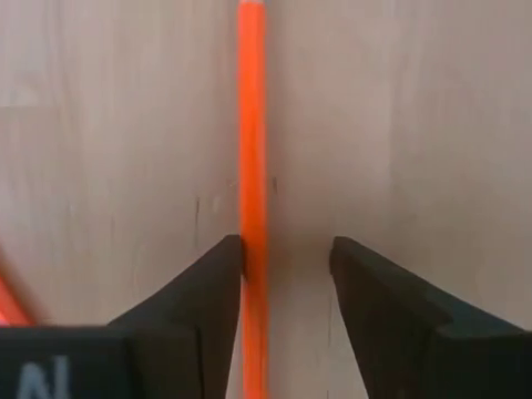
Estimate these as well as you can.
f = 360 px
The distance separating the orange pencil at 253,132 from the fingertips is 39 millimetres.
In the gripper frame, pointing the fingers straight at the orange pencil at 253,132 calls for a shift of 12 millimetres to the left and 36 millimetres up.
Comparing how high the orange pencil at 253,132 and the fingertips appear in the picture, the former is higher.
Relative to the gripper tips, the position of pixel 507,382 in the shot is lower.
